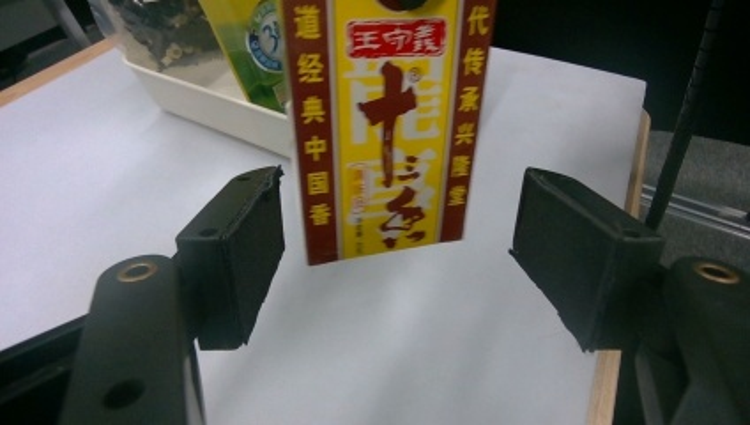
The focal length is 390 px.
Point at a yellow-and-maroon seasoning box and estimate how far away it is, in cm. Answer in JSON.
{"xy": [386, 64], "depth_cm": 10.6}
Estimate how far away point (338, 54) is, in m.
0.102
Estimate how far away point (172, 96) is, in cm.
29.5
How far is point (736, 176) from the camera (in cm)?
112.6
